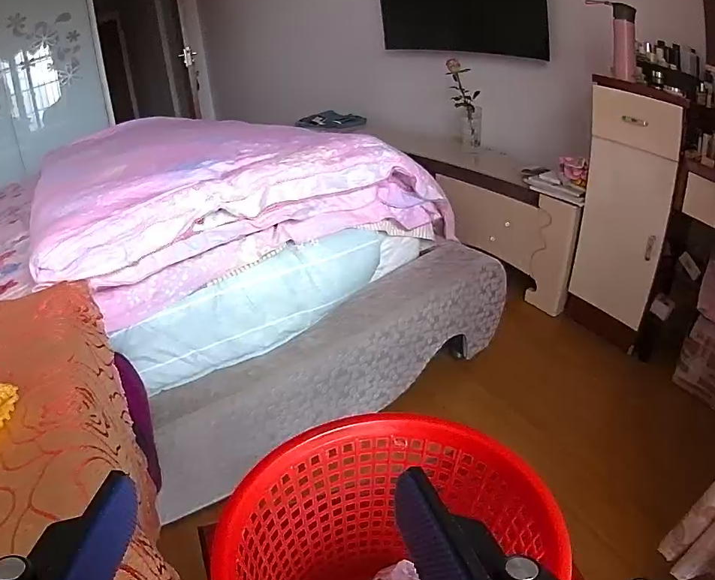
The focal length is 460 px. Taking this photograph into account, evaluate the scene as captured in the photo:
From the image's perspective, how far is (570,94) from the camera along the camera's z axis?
1.512 metres

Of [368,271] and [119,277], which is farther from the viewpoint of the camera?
[368,271]

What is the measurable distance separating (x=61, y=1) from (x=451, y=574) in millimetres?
3983

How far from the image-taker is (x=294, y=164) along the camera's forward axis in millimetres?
877

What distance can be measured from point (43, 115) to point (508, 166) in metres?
3.210

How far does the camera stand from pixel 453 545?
0.079m

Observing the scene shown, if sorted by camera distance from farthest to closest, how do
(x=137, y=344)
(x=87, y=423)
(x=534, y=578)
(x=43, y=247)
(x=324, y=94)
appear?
(x=324, y=94) > (x=137, y=344) > (x=43, y=247) > (x=87, y=423) > (x=534, y=578)

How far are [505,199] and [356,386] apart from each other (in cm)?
90.3

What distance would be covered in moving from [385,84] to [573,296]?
1.490m

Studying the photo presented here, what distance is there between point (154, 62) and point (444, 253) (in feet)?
11.610

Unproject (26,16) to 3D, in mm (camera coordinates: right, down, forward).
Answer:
(-2268, -2234, 2370)

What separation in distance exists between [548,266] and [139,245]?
1236mm

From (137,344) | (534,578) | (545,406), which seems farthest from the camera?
(545,406)

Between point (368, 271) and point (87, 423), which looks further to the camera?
point (368, 271)

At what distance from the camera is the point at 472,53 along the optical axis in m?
1.785

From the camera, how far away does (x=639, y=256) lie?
1.168 meters

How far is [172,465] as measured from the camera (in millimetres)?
717

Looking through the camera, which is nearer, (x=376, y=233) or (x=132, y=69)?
(x=376, y=233)

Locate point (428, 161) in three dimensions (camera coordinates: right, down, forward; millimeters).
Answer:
(286, -499, 1745)

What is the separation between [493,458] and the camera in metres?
0.283

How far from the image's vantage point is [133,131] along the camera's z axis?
64.29 inches

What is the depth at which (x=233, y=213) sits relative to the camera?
2.591 feet

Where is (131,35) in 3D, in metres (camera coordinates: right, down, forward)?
(-1.778, -2.298, 3.221)
